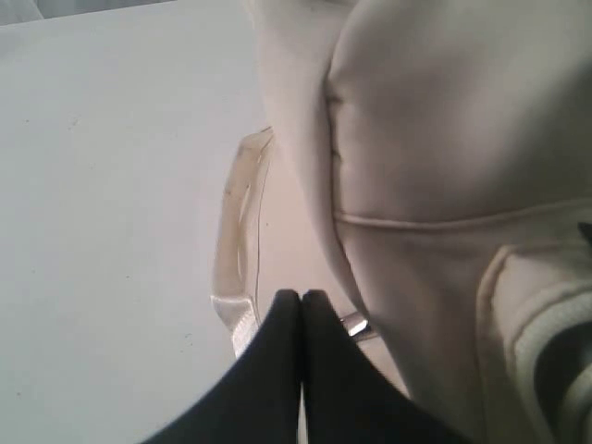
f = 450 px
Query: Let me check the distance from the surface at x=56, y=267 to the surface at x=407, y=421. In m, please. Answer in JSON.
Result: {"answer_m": 0.284}
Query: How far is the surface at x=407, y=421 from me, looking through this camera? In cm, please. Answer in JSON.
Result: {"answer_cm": 6.4}
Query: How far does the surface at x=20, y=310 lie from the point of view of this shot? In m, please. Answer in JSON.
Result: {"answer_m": 0.270}
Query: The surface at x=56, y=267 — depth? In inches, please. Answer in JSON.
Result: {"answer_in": 11.5}
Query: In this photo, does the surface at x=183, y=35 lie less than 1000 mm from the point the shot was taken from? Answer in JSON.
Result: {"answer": true}
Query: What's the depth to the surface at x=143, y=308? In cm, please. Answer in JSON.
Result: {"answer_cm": 25.8}
